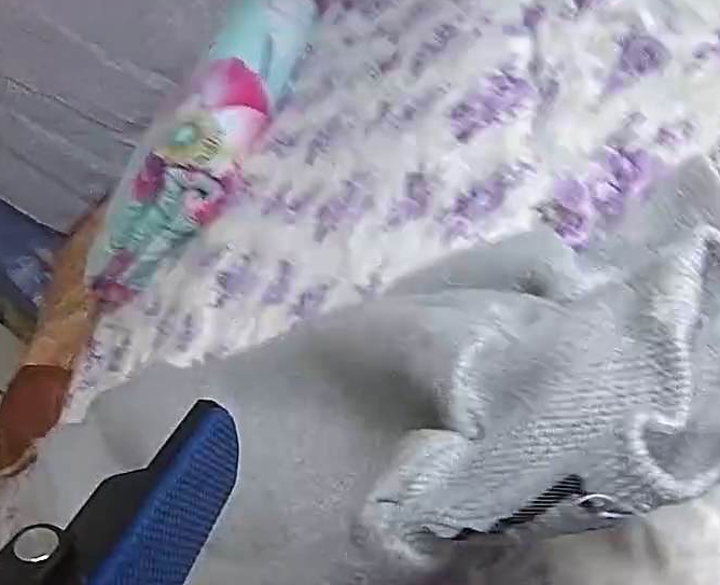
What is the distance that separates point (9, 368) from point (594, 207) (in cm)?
210.6

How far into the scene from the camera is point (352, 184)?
0.51 m

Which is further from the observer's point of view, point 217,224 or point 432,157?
point 217,224

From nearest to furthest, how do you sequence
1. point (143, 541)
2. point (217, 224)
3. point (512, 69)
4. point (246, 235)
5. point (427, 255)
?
point (143, 541) < point (427, 255) < point (512, 69) < point (246, 235) < point (217, 224)

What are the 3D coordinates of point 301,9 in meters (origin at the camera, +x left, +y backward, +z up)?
(0.104, -0.971, 0.435)

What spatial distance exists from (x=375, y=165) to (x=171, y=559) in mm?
416

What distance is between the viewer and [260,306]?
1.733 ft

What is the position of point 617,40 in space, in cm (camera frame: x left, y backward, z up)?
(-13.3, -31.4, 13.3)

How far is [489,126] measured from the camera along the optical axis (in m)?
0.38

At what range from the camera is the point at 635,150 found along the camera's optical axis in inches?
9.95

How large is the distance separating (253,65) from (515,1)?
500 millimetres

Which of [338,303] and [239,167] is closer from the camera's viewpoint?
[338,303]

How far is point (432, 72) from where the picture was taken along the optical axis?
1.652ft

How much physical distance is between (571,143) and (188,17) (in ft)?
3.19

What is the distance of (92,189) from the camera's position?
1.41 meters

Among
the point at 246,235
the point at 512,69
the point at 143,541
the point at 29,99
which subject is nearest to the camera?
the point at 143,541

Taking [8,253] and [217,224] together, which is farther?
[8,253]

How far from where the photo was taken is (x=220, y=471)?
11.1cm

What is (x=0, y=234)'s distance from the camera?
5.598 feet

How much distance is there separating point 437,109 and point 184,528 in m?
0.39

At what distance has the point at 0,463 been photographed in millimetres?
1142

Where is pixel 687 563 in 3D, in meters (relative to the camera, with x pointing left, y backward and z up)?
(-0.080, -0.147, -0.073)

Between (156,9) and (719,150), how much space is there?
3.578 feet
